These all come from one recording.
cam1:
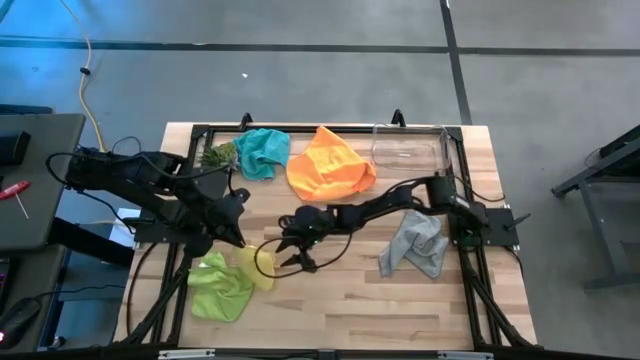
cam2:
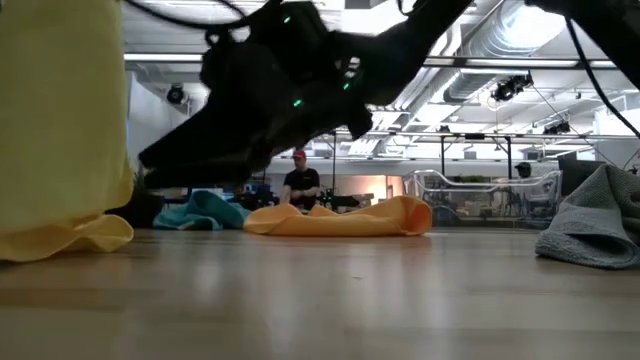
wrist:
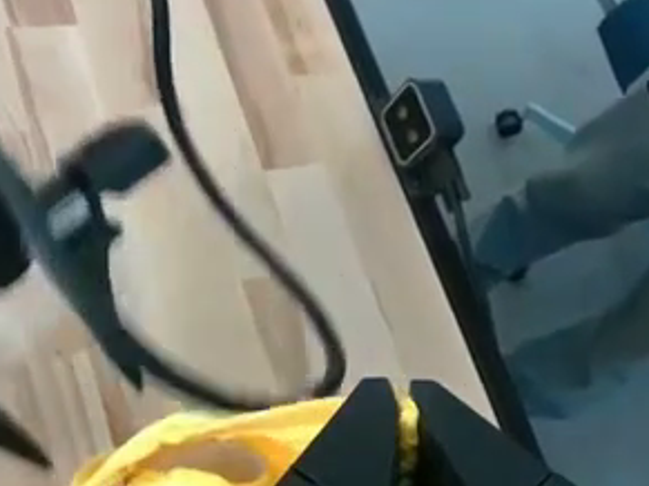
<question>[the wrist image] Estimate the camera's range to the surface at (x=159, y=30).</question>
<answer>About 49.5 cm</answer>
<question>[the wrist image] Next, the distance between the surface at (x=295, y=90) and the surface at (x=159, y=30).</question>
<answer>About 9.9 cm</answer>
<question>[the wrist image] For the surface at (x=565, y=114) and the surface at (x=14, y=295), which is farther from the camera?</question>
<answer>The surface at (x=565, y=114)</answer>
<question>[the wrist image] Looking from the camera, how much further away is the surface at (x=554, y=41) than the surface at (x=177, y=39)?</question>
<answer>About 135.9 cm</answer>
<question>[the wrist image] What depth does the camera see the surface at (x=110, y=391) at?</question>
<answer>About 38.2 cm</answer>
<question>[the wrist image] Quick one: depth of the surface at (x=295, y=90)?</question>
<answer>About 51.8 cm</answer>
